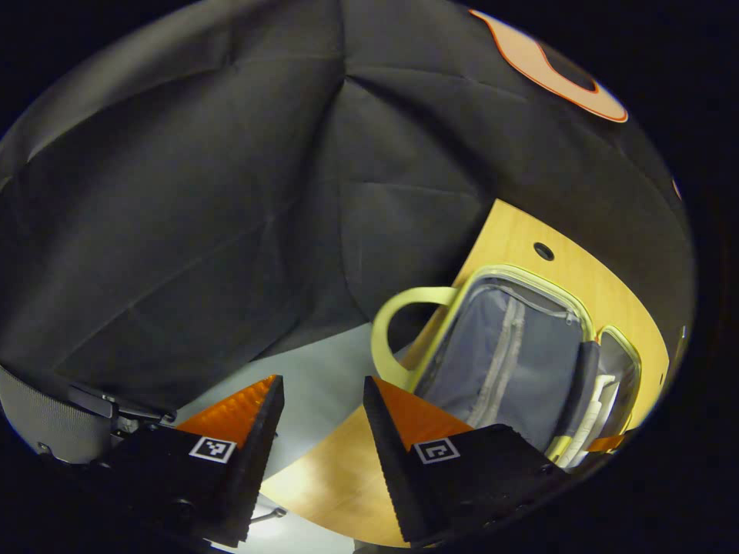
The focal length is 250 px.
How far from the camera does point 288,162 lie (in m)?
0.448

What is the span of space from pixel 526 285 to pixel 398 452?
33.5cm

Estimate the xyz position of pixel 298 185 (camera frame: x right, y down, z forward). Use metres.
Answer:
(-0.153, -0.236, 0.505)

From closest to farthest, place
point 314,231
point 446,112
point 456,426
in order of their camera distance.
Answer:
point 456,426 → point 446,112 → point 314,231

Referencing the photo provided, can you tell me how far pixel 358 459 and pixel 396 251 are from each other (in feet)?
2.032

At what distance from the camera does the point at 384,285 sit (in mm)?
799

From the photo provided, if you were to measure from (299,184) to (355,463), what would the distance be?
0.585m

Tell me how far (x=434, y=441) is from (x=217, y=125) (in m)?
0.522

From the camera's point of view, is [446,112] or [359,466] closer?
[359,466]

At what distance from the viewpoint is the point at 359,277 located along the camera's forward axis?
31.23 inches

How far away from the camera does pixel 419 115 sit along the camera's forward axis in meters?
0.462

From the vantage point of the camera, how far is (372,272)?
2.561 ft

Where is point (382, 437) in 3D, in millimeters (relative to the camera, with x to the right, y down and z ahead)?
(10, 80, 88)

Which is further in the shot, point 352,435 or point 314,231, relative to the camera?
point 314,231

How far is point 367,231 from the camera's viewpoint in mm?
691

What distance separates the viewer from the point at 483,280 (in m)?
0.333

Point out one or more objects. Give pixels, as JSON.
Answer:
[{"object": "suitcase", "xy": [509, 354]}, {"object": "handle", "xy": [380, 330]}, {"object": "mesh-backed chair", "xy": [40, 415]}]

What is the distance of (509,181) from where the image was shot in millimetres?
492
